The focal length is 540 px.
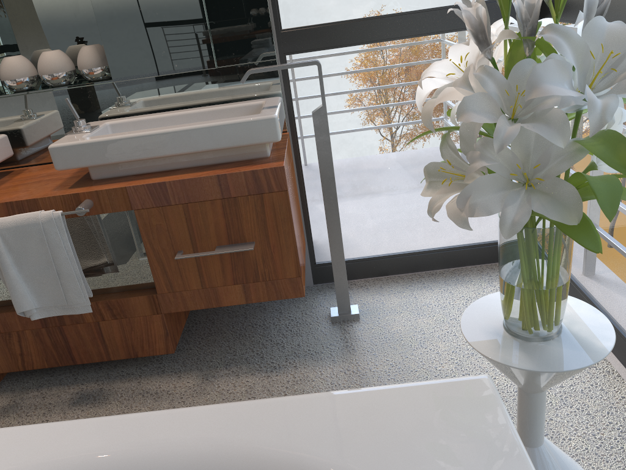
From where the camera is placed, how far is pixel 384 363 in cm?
186

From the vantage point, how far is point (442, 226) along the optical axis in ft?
23.0

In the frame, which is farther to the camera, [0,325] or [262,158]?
[0,325]

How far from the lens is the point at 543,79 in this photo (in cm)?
82

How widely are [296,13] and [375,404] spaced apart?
3727 millimetres

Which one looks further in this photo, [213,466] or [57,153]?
[57,153]

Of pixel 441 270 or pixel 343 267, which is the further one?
pixel 441 270

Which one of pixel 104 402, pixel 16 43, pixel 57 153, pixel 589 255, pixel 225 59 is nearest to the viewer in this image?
pixel 57 153

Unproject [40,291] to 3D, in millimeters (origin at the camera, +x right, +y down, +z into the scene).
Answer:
(-893, 203, 1778)

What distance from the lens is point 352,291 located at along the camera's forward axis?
2334 millimetres

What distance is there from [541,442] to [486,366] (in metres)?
0.52

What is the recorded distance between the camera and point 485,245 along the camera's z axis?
7.75ft

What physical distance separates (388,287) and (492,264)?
0.48m

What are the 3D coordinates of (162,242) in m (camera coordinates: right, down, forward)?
(-0.50, 0.04, 1.81)

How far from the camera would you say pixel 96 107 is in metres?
2.09

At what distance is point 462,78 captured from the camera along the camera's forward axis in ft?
2.92

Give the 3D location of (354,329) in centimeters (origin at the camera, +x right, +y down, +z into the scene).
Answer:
(16, 38, 207)

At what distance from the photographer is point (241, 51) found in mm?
2014

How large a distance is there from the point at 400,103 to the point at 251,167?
244 inches

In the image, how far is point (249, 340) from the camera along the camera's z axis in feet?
6.88

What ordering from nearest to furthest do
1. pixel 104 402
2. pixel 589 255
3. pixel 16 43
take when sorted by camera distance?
1. pixel 104 402
2. pixel 16 43
3. pixel 589 255

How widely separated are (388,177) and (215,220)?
6.03 m

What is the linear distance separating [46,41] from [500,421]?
219 cm
